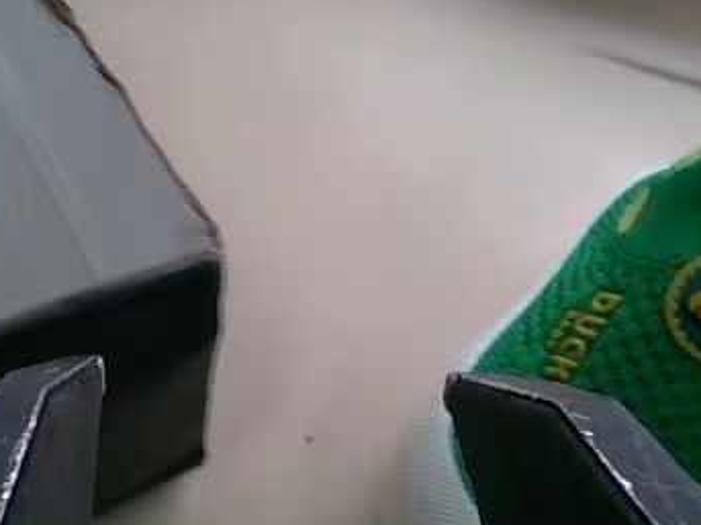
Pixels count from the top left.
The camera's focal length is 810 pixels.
**Compute the depth of pixel [595, 78] in camera coordinates. Answer in a sentence.**
In this image, the depth of pixel [595, 78] is roughly 0.309 m.

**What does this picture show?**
Two dark gripper fingers reach over a pale surface with a grey-and-black box-like object on the left and a green textured item with yellow lettering on the right.

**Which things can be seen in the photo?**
Grey-and-black box-like object, green item with yellow lettering, gripper fingers, pale surface

**i need the depth for pixel [156, 474]
Answer in a sentence.**
Seen from the camera, pixel [156, 474] lies at a depth of 0.161 m.

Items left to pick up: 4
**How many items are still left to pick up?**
There are 4 items left to pick up.

**Looking at this photo, what's the depth of the point at [642, 354]? Answer in a sentence.**
Measured from the camera, the point at [642, 354] is 0.149 m away.

**Estimate the distance from the camera to pixel [655, 405]. Answer in a sentence.**
Pixel [655, 405] sits 0.147 m from the camera.

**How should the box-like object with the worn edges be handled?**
Grip its sides gently, without crushing it

